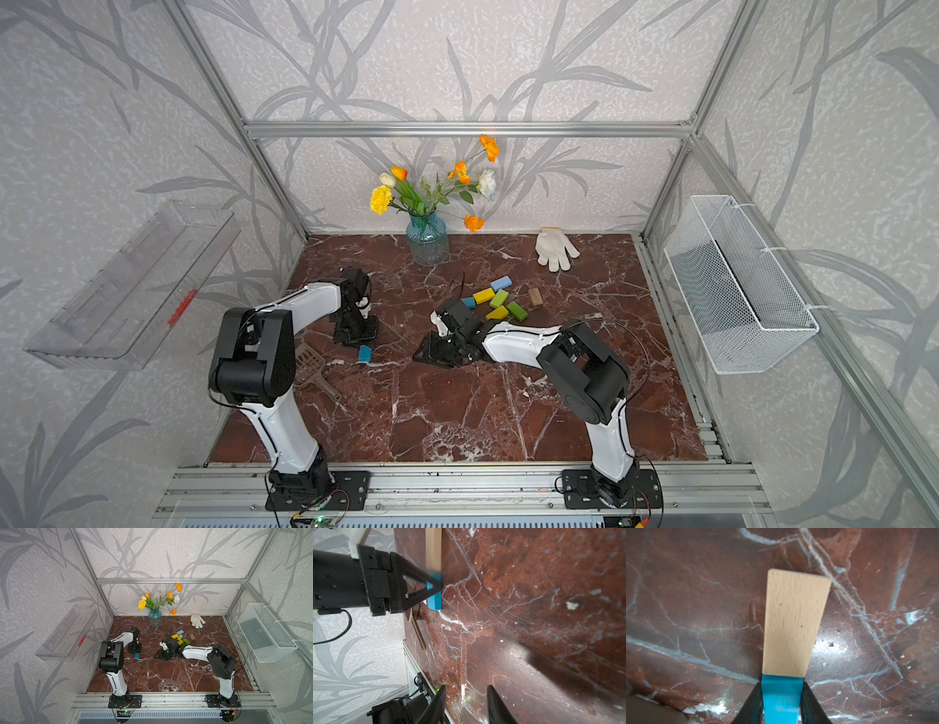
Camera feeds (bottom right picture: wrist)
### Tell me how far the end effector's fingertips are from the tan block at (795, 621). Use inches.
2.6 inches

